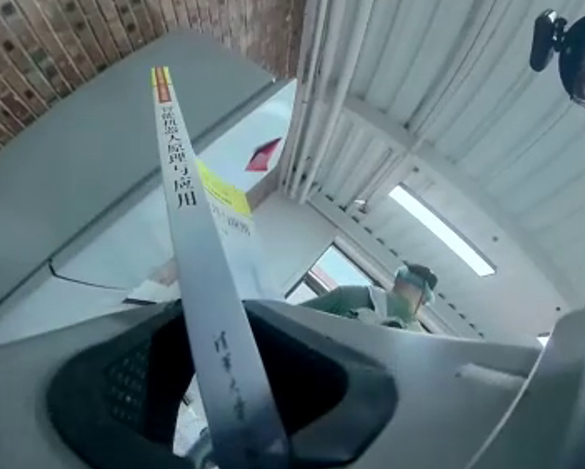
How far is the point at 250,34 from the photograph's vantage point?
1116 millimetres

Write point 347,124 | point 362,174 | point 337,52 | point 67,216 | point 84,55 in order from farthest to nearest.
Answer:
point 362,174 > point 347,124 > point 337,52 > point 84,55 > point 67,216

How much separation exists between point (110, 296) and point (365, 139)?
252.3cm

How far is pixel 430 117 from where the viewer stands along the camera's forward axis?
5.739 feet

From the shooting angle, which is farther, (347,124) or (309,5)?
(347,124)

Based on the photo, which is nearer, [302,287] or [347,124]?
[347,124]

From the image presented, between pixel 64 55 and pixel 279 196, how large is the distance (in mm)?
3460

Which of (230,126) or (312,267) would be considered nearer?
(230,126)

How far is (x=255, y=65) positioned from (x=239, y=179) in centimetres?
38.7

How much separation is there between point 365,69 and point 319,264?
107.42 inches

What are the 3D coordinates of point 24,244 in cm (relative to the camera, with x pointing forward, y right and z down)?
(39.2, -62.8, 6.5)

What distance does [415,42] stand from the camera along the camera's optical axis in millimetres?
1430

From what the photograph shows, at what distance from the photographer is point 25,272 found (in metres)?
0.381

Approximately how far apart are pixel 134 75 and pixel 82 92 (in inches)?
7.48

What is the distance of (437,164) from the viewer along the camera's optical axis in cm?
199.9

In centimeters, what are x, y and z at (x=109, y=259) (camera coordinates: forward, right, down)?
(53.3, -45.2, 8.5)

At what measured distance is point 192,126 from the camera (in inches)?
22.06

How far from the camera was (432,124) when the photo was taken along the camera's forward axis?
1787mm

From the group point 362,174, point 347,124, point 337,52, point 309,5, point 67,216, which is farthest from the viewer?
point 362,174

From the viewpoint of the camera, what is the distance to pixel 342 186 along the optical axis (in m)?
3.428

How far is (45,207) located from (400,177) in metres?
2.772

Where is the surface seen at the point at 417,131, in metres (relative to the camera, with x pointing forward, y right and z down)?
(2.027, 1.091, -0.804)

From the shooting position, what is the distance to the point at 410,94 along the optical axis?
1.799m
